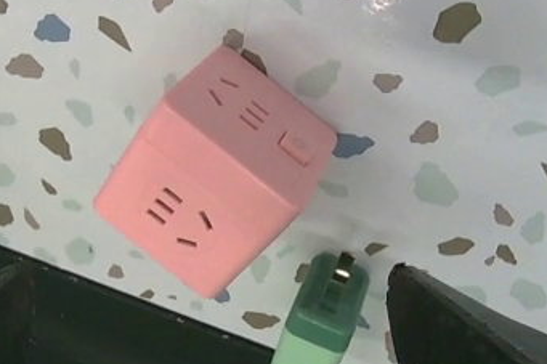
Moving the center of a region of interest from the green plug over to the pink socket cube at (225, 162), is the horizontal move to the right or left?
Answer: left
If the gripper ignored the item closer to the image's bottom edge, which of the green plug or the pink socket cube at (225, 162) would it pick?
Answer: the pink socket cube
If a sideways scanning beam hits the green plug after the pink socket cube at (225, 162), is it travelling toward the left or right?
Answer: right
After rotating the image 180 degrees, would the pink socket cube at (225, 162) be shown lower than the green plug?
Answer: yes
